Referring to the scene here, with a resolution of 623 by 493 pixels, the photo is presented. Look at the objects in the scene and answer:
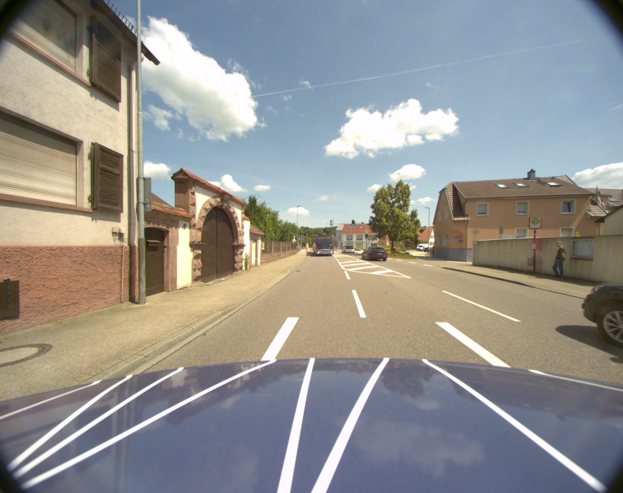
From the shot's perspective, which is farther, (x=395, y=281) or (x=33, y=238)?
(x=395, y=281)

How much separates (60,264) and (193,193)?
4.77m

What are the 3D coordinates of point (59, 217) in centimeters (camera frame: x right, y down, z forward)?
(-478, -59, 413)

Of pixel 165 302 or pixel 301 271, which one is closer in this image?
pixel 165 302

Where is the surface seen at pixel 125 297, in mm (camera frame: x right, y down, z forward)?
(-4634, 1200, 5407)

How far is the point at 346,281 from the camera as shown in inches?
397

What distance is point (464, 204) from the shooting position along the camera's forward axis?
24723 mm

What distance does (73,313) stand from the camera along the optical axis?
4344 mm

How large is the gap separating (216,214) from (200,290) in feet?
12.7

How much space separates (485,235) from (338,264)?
57.7 ft

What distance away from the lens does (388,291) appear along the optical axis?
7.90 m

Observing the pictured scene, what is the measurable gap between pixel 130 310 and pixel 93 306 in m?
0.74

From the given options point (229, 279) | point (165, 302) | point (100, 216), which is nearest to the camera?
point (100, 216)

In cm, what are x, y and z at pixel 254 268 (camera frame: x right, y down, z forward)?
(-390, 131, 1469)

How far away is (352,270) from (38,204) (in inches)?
508

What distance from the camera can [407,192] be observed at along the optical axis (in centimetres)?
3119

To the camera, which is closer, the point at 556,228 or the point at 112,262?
the point at 112,262

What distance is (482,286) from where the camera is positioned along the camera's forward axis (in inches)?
361

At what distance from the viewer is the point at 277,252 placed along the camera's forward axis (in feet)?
69.5

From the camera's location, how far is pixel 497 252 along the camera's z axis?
1523 centimetres

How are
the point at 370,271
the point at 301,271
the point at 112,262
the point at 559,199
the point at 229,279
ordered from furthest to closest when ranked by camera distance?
the point at 559,199
the point at 301,271
the point at 370,271
the point at 229,279
the point at 112,262

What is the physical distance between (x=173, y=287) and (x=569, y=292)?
46.2ft

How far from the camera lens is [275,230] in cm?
2189
